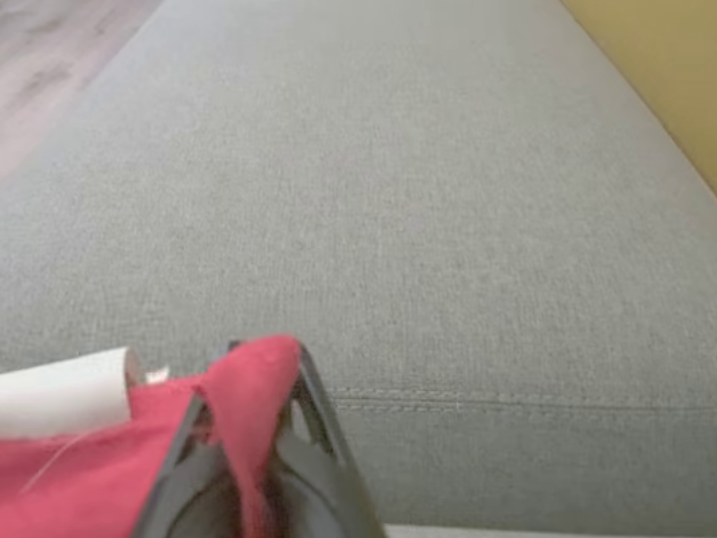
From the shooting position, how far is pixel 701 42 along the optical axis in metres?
0.58

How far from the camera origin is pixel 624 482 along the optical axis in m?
0.34

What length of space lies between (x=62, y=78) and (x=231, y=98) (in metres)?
1.37

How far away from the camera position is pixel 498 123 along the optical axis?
1.699ft

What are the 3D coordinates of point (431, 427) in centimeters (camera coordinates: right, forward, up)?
(3.6, 33.7, -8.0)

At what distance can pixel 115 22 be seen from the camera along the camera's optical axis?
2.07 m

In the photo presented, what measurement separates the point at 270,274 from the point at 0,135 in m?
1.30

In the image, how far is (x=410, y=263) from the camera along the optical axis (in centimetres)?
38.6

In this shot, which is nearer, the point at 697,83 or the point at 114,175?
the point at 114,175

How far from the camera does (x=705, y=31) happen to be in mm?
583

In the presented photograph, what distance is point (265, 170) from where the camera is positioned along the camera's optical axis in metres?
0.46

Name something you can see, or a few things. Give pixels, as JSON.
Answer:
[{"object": "small rolled white tag", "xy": [54, 394]}]

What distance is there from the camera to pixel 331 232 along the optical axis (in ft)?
1.33

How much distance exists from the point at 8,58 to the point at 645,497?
79.99 inches

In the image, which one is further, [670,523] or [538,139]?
[538,139]

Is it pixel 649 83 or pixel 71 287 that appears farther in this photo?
pixel 649 83

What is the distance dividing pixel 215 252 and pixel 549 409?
8.02 inches

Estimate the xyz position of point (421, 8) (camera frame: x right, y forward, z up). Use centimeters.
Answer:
(6.5, 75.3, 28.3)
